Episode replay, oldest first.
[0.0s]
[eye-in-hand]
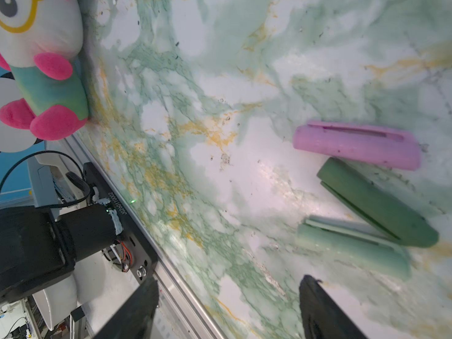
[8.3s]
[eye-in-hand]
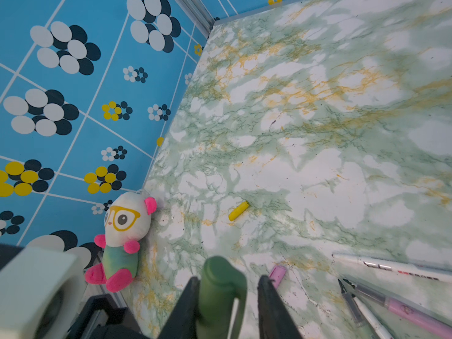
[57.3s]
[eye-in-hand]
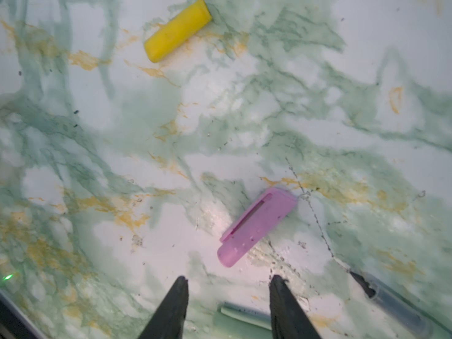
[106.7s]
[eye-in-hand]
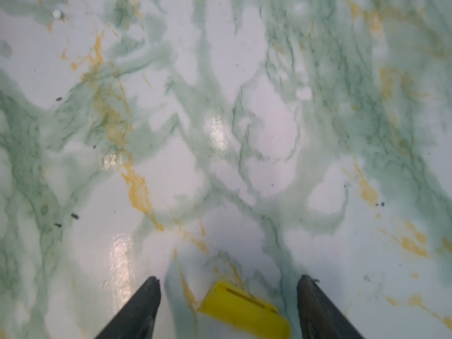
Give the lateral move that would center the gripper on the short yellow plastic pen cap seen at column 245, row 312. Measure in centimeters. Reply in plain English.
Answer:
To line the gripper up with the short yellow plastic pen cap seen at column 245, row 312, it needs to move 1.0cm to the right.
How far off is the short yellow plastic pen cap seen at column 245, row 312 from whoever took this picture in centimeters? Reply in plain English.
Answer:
The short yellow plastic pen cap seen at column 245, row 312 sits 9.5cm from the camera.
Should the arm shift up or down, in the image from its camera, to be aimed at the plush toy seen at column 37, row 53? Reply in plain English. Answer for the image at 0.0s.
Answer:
In image space, the end effector points at the plush toy seen at column 37, row 53 after moving up.
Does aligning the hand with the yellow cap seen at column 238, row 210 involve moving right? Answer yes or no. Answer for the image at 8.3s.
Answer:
Yes
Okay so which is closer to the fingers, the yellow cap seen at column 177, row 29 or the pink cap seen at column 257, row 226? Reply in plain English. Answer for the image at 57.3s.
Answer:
Of the pink cap seen at column 257, row 226 and the yellow cap seen at column 177, row 29, the fingertips are closer to the pink cap.
